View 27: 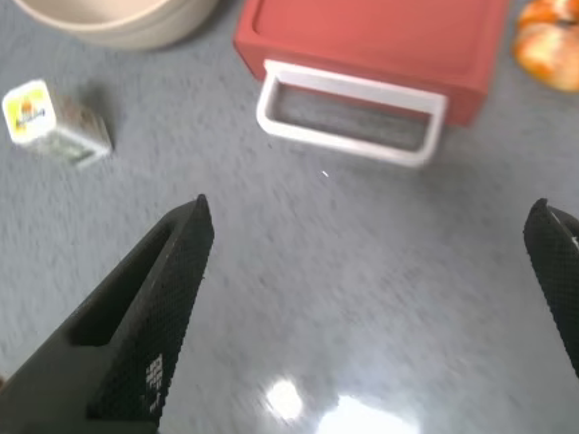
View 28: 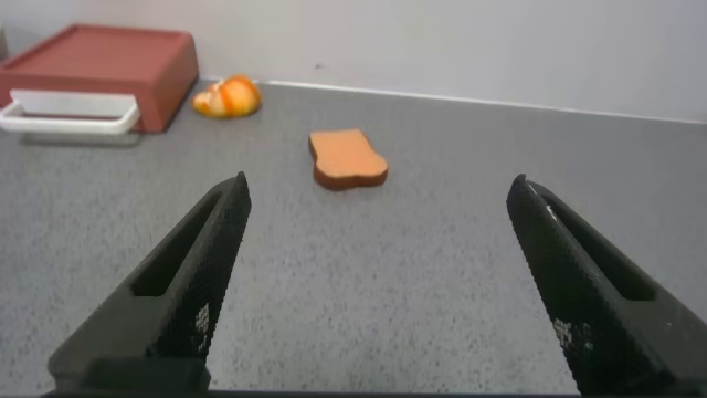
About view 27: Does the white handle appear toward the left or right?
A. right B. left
A. right
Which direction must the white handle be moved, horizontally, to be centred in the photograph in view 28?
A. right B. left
A. right
